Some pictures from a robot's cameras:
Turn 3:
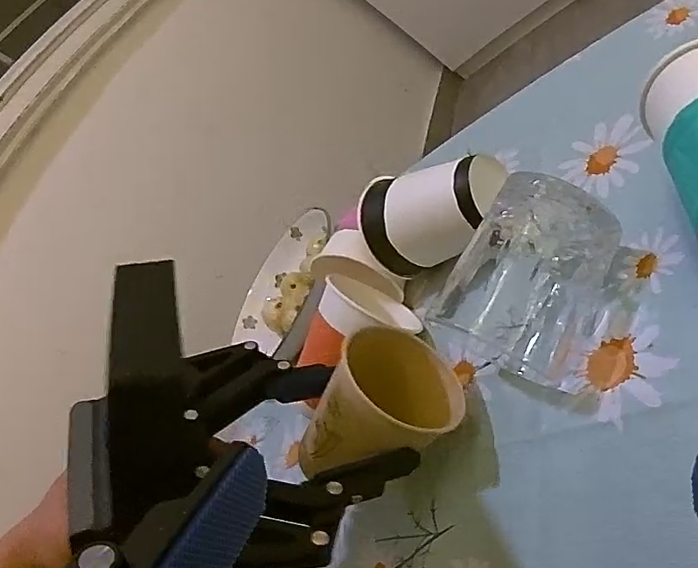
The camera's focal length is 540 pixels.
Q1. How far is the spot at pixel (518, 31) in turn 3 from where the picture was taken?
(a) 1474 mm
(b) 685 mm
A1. a

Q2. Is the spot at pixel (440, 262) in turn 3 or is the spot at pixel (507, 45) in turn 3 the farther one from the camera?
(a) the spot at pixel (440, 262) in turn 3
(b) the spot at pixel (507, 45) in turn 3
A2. b

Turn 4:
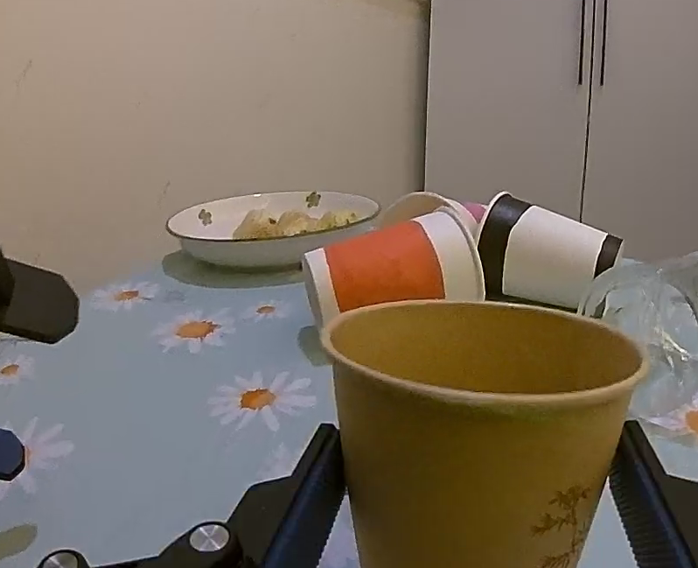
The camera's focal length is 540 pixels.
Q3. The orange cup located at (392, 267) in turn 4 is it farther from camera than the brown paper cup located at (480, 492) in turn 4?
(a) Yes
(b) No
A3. a

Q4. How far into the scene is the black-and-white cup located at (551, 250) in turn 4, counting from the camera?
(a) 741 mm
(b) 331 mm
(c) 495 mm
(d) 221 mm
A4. b

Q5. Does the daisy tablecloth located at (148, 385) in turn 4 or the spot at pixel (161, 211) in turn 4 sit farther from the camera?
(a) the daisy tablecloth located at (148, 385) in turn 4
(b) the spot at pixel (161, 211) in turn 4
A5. b

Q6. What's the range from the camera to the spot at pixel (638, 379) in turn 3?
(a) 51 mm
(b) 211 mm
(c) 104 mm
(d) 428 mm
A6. b

